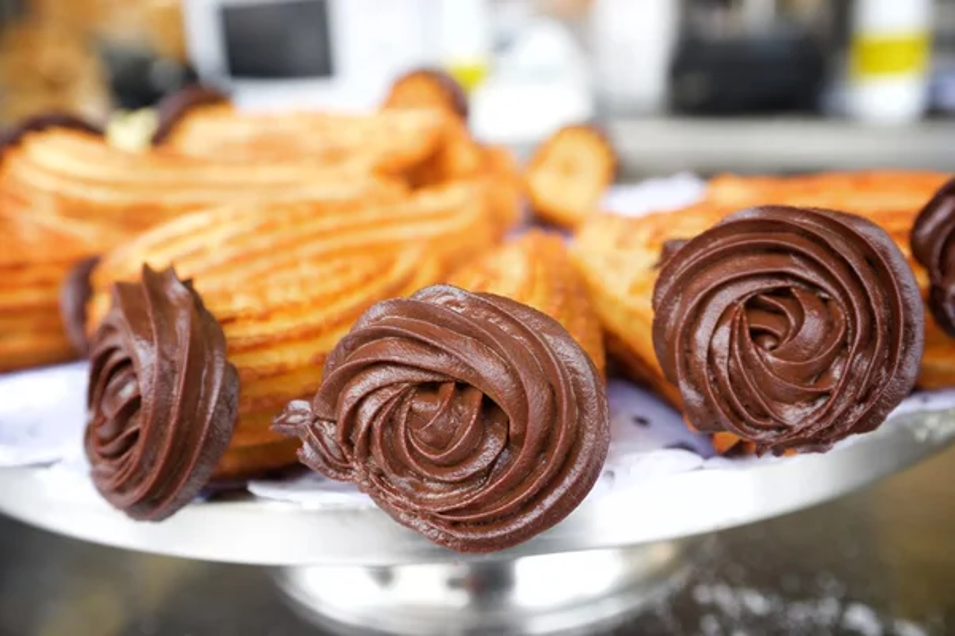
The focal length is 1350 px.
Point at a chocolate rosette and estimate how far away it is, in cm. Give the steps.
Location: (460, 417)
Opposite edges: (292, 404), (607, 445)
Apparent size = √((607 - 292)² + (445 - 404)²) = 318 px
Real size ≈ 5.1 cm
Depth = focal length × real size / apparent size = 1350 × 5.1 / 318 = 21.7 cm
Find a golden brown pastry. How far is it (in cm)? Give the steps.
Location: (298, 285)
Opposite edges: (88, 329), (486, 205)
Apparent size = √((486 - 88)² + (329 - 205)²) = 417 px
Real size ≈ 8.8 cm
Depth = focal length × real size / apparent size = 1350 × 8.8 / 417 = 28.5 cm
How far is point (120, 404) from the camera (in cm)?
23.9
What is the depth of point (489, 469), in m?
0.217
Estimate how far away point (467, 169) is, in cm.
39.7
